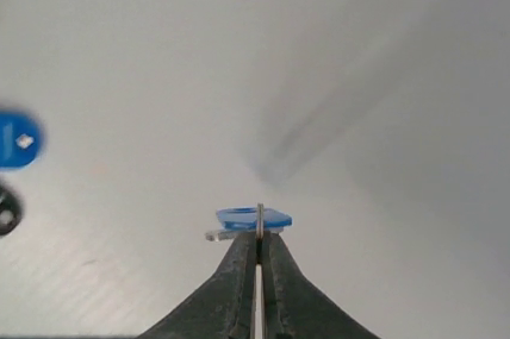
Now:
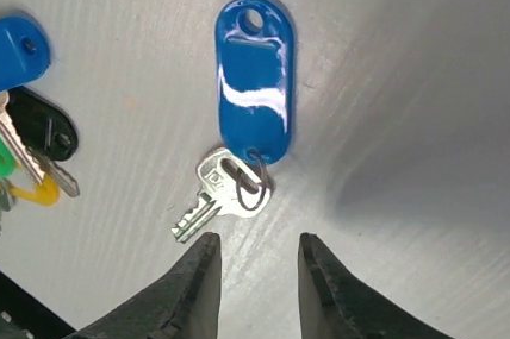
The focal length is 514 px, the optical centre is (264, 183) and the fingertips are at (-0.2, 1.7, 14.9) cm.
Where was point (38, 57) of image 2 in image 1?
[25, 154]
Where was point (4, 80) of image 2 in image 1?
out of view
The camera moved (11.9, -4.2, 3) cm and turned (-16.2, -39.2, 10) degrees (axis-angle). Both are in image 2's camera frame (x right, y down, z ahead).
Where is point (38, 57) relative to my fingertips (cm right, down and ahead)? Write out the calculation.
Same point in image 1: (25, 154)
Lens distortion: small
Without the rotation = (25, 154) rotated by (16.2, 39.2, -10) degrees = (378, 15)
Parallax in x = 378 − 38 = 340 px
Pixels from centre = 378 − 264 = 114 px
Depth = (focal length × move right − pixels from centre × move ahead) / parallax = (514 × 11.9 − 114 × 3) / 340 = (6116.6 − 342) / 340 = 5774.6 / 340 = 17.0 cm
Right of the camera = (x − centre x) × depth / focal length = (38 − 264) × 17.0 / 514 = -7.5 cm
Down from the camera = (y − centre y) × depth / focal length = (57 − 183) × 17.0 / 514 = -4.2 cm
From the fingertips = (right, down, depth) − fingertips = (-7.5, -4.2, 17.0) − (-0.2, 1.7, 14.9) = (-7.3, -5.9, 2.1) cm
Between the fingers? no
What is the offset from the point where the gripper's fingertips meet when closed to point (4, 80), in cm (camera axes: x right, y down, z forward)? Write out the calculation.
Same point in image 1: out of view, so can't triangulate
Depth ≈ 18.0 cm
Right of the camera = (x − centre x) × depth / focal length = (4 − 264) × 18.0 / 514 = -9.1 cm
Down from the camera = (y − centre y) × depth / focal length = (80 − 183) × 18.0 / 514 = -3.6 cm
From the fingertips = (right, down, depth) − fingertips = (-9.1, -3.6, 18.0) − (-0.2, 1.7, 14.9) = (-8.9, -5.3, 3.1) cm
Between the fingers? no
